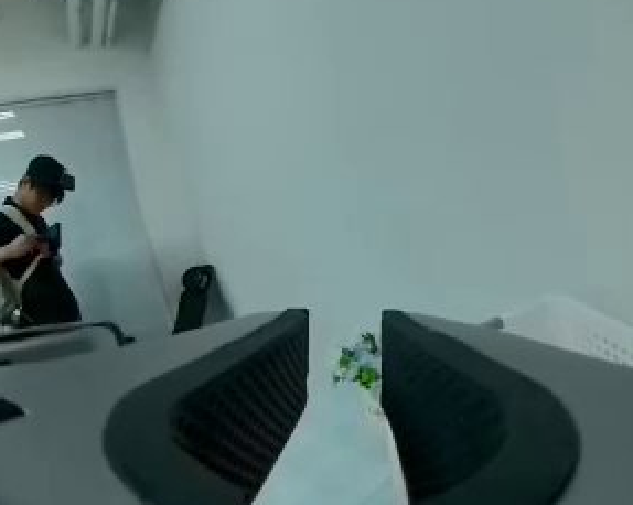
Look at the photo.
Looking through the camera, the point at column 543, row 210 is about 395 mm away.
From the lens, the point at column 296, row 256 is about 1036 mm away.
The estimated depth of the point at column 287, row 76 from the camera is 747 mm.
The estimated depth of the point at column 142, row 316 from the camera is 2277 mm.
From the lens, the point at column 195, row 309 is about 2018 mm away.
